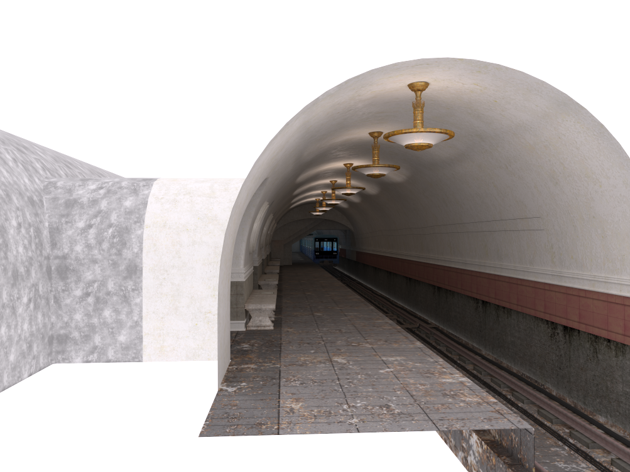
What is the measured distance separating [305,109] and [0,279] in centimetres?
420

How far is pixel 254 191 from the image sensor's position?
8.56 metres

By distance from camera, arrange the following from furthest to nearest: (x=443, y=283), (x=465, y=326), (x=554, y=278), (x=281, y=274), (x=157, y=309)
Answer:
(x=281, y=274)
(x=443, y=283)
(x=465, y=326)
(x=554, y=278)
(x=157, y=309)

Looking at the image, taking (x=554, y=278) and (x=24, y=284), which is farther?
(x=554, y=278)

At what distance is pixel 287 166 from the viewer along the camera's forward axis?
11190 mm

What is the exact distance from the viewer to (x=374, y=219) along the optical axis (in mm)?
26823

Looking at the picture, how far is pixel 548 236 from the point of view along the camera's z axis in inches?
392

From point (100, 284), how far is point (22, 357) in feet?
4.78

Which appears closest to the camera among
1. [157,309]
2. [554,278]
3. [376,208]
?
[157,309]

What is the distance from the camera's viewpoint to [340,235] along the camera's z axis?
44890 mm

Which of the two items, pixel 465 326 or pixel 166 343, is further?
pixel 465 326

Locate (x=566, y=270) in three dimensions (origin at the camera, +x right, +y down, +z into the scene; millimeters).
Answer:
(4275, 593, 9460)

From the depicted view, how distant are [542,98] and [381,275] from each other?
20.9m

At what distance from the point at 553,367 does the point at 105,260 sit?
7.95m

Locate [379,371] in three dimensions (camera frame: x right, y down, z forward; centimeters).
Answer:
(86, 184, 751)

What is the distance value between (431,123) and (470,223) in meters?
4.33

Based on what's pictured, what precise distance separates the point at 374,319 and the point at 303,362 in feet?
14.9

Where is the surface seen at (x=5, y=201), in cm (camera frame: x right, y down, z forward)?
(-400, -44, 723)

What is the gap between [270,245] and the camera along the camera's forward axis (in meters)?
34.9

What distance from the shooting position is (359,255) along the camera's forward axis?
3499cm

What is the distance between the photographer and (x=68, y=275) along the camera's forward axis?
321 inches

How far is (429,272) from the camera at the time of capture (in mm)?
18279

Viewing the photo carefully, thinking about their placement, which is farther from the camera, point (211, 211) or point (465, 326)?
point (465, 326)
